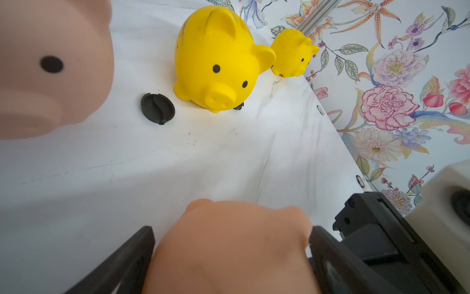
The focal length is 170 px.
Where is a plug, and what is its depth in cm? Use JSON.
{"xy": [157, 108], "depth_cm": 18.1}
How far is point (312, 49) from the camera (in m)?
0.43
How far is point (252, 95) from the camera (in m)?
0.34
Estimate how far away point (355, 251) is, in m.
0.11
